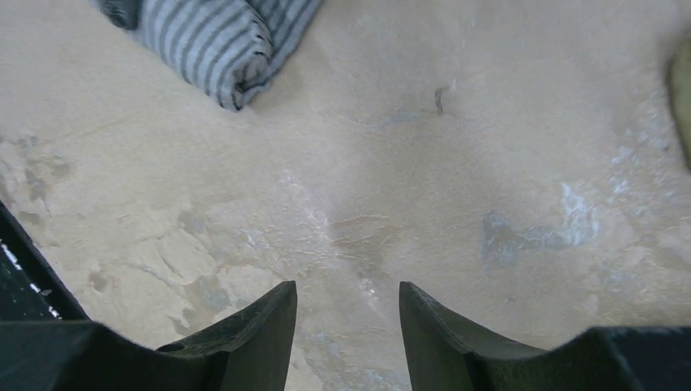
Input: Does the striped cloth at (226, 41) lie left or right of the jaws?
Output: left
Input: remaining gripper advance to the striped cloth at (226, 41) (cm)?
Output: approximately 6.8 centimeters
